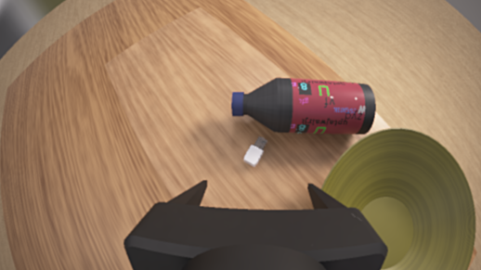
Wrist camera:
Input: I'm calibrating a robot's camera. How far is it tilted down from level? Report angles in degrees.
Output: approx. 66 degrees
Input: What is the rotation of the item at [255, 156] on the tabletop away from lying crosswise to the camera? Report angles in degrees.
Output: approx. 59 degrees
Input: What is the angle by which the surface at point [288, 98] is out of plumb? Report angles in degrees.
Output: approx. 71 degrees
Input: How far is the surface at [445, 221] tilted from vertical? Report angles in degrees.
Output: approx. 50 degrees
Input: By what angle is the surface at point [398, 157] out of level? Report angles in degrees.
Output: approx. 41 degrees
